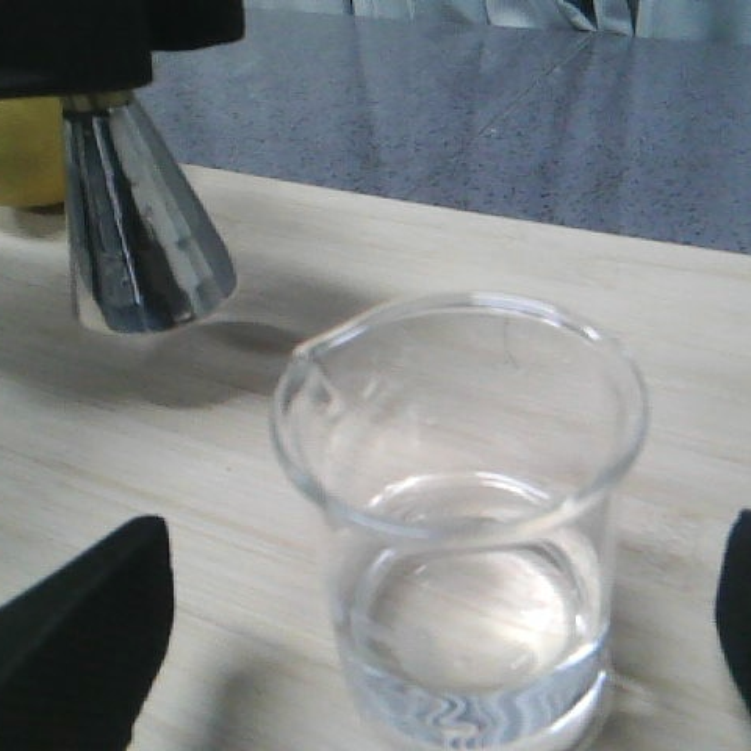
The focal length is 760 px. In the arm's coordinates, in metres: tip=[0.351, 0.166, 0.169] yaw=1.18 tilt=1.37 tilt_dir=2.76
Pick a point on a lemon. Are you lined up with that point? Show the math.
Lemon: pixel (7, 140)
Spot straight below the gripper: (476, 668)
Gap right in the picture ≈ -0.147 m
Gap up in the picture ≈ 0.181 m
Picture right, in the arm's axes = (cos(yaw), sin(yaw)) = (cos(1.18), sin(1.18)) = (0.381, 0.925)
Picture up, in the arm's axes = (-sin(yaw), cos(yaw)) = (-0.925, 0.381)
Move = gap right · picture right + gap up · picture up = -0.147 · (0.381, 0.925) + 0.181 · (-0.925, 0.381) = (-0.223, -0.067) m
Goal = tip + move = (0.351, 0.166) + (-0.223, -0.067) = (0.128, 0.099) m
Length of the move = √((-0.223)² + (-0.067)²) = 0.233 m
Lined up (within 0.02 m)? 0.233 ≥ 0.02, so no
